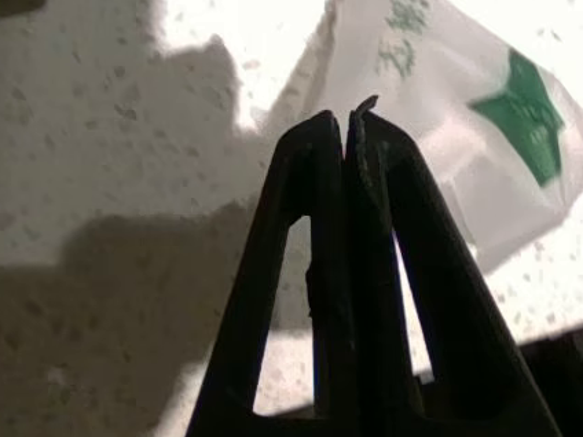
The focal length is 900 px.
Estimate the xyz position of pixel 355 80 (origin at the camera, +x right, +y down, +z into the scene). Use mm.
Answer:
(16, -36, 228)

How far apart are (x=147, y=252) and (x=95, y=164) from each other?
0.028 m

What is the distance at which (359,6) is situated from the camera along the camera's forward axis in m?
0.231

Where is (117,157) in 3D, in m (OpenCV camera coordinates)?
(-0.046, -0.016, 0.234)

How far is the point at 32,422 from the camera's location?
248mm

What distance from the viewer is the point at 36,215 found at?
0.234m

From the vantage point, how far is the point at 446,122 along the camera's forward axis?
0.736ft

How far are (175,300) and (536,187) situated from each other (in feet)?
0.330

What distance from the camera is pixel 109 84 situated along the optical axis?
0.752ft

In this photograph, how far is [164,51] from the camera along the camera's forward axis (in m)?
0.230

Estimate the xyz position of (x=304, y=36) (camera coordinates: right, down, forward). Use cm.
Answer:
(0.3, -4.8, 23.4)

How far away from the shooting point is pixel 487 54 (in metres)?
0.223

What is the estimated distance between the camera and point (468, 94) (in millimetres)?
222

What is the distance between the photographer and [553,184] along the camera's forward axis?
0.228 m
